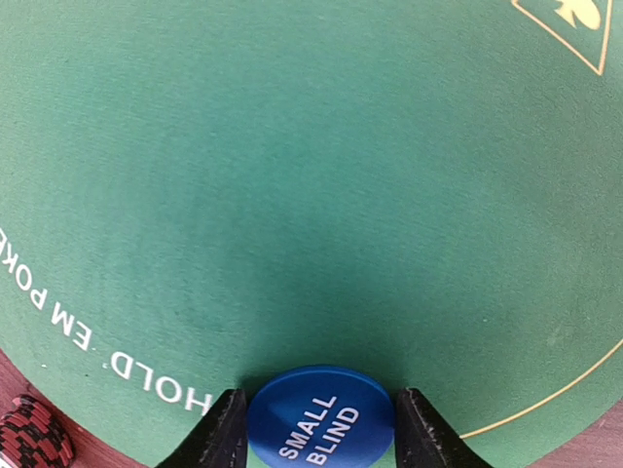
- How much is the distance from the blue marker disc located at [319, 426] to the spot at [105, 158]?
[A] 5.0 centimeters [B] 1.1 centimeters [C] 10.3 centimeters [D] 2.4 centimeters
- C
- How much is the distance from the spot at [567, 71] to the spot at [370, 408]?
[A] 58.3 centimeters [B] 27.1 centimeters [C] 12.6 centimeters [D] 5.8 centimeters
- C
- How much is the distance from the spot at [459, 50] to the spot at [439, 31] (cm)?
- 0.8 centimeters
- How much is the distance from the spot at [36, 255] to the spot at [500, 289]?
[A] 15.7 centimeters [B] 27.8 centimeters [C] 49.2 centimeters
- A
- What's the z-distance of the blue marker disc located at [319, 426] from the camera?
[A] 32.7 centimeters [B] 16.8 centimeters [C] 8.6 centimeters
- C
- What is the distance between the camera and the spot at [370, 408]?
[A] 18.3 centimeters [B] 8.7 centimeters [C] 5.9 centimeters [D] 12.6 centimeters
- B
- How much distance separates the camera from the spot at [105, 158]?
[A] 8.5 centimeters [B] 25.2 centimeters [C] 14.7 centimeters [D] 4.9 centimeters
- A
- Need depth of the spot at [567, 71] from the camera.
[A] 8.0 centimeters [B] 1.8 centimeters [C] 2.9 centimeters [D] 4.8 centimeters
- A
